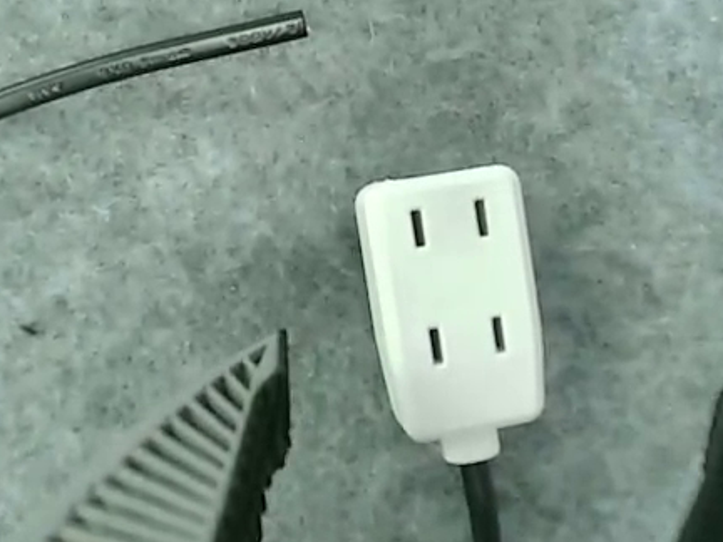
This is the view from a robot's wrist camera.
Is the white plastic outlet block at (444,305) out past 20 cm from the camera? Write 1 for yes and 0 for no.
0
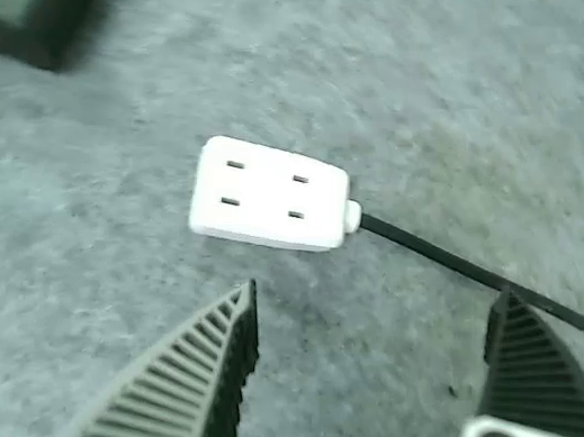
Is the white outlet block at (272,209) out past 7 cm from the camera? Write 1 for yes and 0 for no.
1
